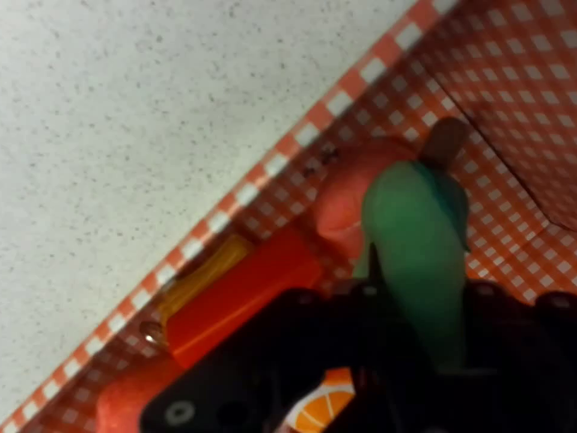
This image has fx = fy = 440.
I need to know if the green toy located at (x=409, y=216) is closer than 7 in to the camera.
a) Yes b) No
a
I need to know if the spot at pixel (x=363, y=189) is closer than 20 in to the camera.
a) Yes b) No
a
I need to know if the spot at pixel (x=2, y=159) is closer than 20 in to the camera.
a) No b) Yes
b
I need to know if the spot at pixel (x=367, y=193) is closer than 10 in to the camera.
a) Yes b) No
a
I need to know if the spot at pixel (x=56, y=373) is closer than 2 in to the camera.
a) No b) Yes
a
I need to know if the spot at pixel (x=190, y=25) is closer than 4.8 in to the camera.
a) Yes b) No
b
